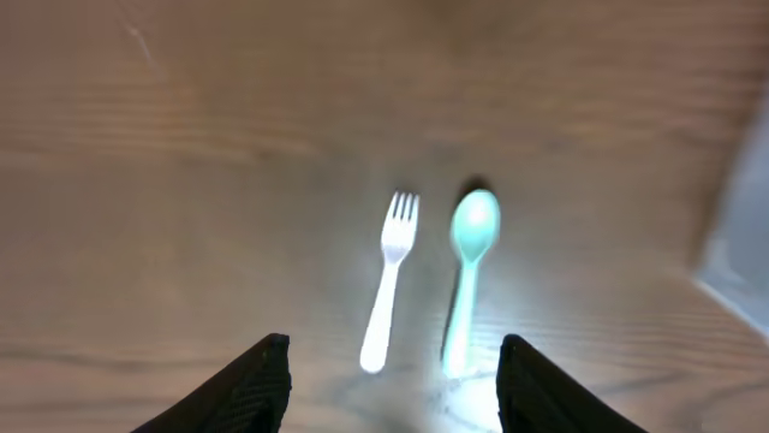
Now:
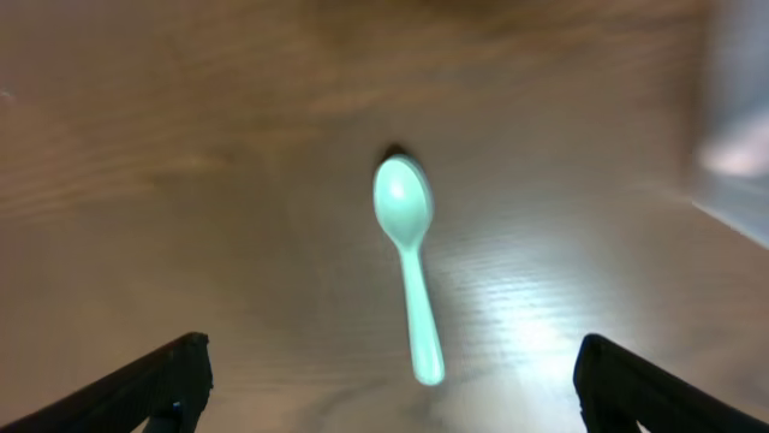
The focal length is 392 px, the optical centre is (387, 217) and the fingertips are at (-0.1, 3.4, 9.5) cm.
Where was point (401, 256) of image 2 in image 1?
[462, 267]
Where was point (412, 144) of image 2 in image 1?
[495, 182]
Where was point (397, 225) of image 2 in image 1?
[467, 242]
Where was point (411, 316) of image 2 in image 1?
[455, 317]
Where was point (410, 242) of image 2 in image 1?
[474, 257]
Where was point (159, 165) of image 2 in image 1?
[267, 143]
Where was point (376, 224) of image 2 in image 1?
[448, 237]
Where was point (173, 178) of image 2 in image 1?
[276, 158]
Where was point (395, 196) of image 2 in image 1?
[473, 219]
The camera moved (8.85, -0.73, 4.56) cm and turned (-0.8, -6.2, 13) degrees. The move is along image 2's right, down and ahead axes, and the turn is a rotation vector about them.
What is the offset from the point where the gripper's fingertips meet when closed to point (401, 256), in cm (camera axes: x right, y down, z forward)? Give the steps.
Same point in image 1: (462, 267)
Lens distortion: small
Without the rotation = (462, 267) rotated by (0.8, 6.2, -13) degrees = (516, 239)
Parallax in x = 516 − 401 = 115 px
Pixels from centre = 516 − 387 = 129 px
Depth = (focal length × move right − pixels from centre × move ahead) / parallax = (392 × 8.85 − 129 × 4.56) / 115 = (3469.2 − 588.24) / 115 = 2880.96 / 115 = 25.1 cm
Right of the camera = (x − centre x) × depth / focal length = (401 − 387) × 25.1 / 392 = 0.9 cm
Down from the camera = (y − centre y) × depth / focal length = (256 − 217) × 25.1 / 392 = 2.5 cm
From the fingertips = (right, down, depth) − fingertips = (0.9, 2.5, 25.1) − (-0.1, 3.4, 9.5) = (1.0, -0.9, 15.6) cm
Between the fingers? no
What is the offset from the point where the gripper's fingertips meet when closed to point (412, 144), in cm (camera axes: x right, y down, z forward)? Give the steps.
Same point in image 1: (495, 182)
Lens distortion: small
Without the rotation = (495, 182) rotated by (0.8, 6.2, -13) degrees = (530, 146)
Parallax in x = 530 − 412 = 118 px
Pixels from centre = 530 − 387 = 143 px
Depth = (focal length × move right − pixels from centre × move ahead) / parallax = (392 × 8.85 − 143 × 4.56) / 118 = (3469.2 − 652.08) / 118 = 2817.12 / 118 = 23.9 cm
Right of the camera = (x − centre x) × depth / focal length = (412 − 387) × 23.9 / 392 = 1.5 cm
Down from the camera = (y − centre y) × depth / focal length = (144 − 217) × 23.9 / 392 = -4.5 cm
From the fingertips = (right, down, depth) − fingertips = (1.5, -4.5, 23.9) − (-0.1, 3.4, 9.5) = (1.6, -7.9, 14.4) cm
Between the fingers? no
